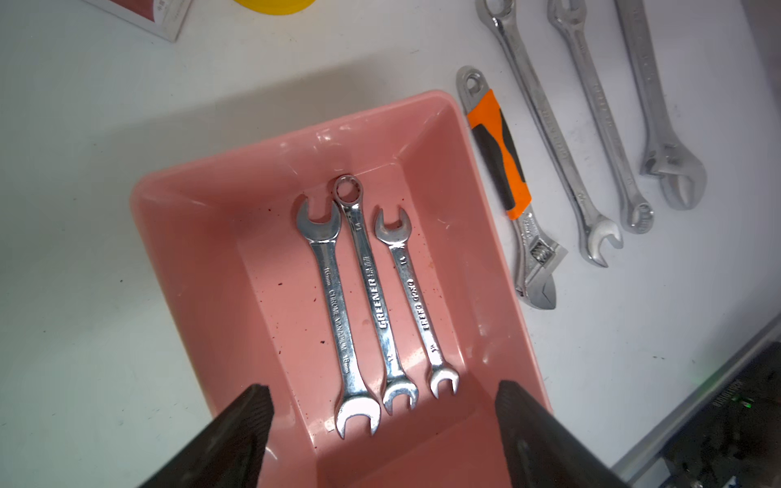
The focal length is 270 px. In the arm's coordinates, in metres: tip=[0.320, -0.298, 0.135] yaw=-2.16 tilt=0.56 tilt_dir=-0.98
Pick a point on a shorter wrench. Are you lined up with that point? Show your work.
Shorter wrench: at (394, 238)
Going straight down, the gripper lands at: (351, 316)
Offset right in the image ≈ 0.032 m
Offset up in the image ≈ 0.056 m
Image right, in the arm's axes = (cos(yaw), sin(yaw)) = (cos(-2.16), sin(-2.16)) = (-0.556, -0.831)
Image up, in the arm's axes = (-sin(yaw), cos(yaw)) = (0.831, -0.556)
Move = offset right × image right + offset up × image up = 0.032 × (-0.556, -0.831) + 0.056 × (0.831, -0.556) = (0.029, -0.058) m
Goal = tip + move = (0.320, -0.298) + (0.029, -0.058) = (0.349, -0.356) m
Length of the move = √(0.029² + (-0.058)²) = 0.065 m
Lined up (within 0.02 m)? 0.065 ≥ 0.02, so no
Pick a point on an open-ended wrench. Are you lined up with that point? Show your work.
Open-ended wrench: at (598, 227)
Going straight down, the gripper lands at: (351, 316)
Offset right in the image ≈ 0.235 m
Offset up in the image ≈ 0.068 m
Image right, in the arm's axes = (cos(yaw), sin(yaw)) = (cos(-2.16), sin(-2.16)) = (-0.556, -0.831)
Image up, in the arm's axes = (-sin(yaw), cos(yaw)) = (0.831, -0.556)
Move = offset right × image right + offset up × image up = 0.235 × (-0.556, -0.831) + 0.068 × (0.831, -0.556) = (-0.074, -0.233) m
Goal = tip + move = (0.320, -0.298) + (-0.074, -0.233) = (0.246, -0.531) m
Length of the move = √((-0.074)² + (-0.233)²) = 0.244 m
Lined up (within 0.02 m)? 0.244 ≥ 0.02, so no
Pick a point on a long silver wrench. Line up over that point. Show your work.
Long silver wrench: at (671, 163)
Going straight down, the gripper lands at: (351, 316)
Offset right in the image ≈ 0.324 m
Offset up in the image ≈ 0.131 m
Image right, in the arm's axes = (cos(yaw), sin(yaw)) = (cos(-2.16), sin(-2.16)) = (-0.556, -0.831)
Image up, in the arm's axes = (-sin(yaw), cos(yaw)) = (0.831, -0.556)
Move = offset right × image right + offset up × image up = 0.324 × (-0.556, -0.831) + 0.131 × (0.831, -0.556) = (-0.071, -0.342) m
Goal = tip + move = (0.320, -0.298) + (-0.071, -0.342) = (0.249, -0.640) m
Length of the move = √((-0.071)² + (-0.342)²) = 0.349 m
Lined up to begin with (within 0.02 m)? 0.349 ≥ 0.02, so no
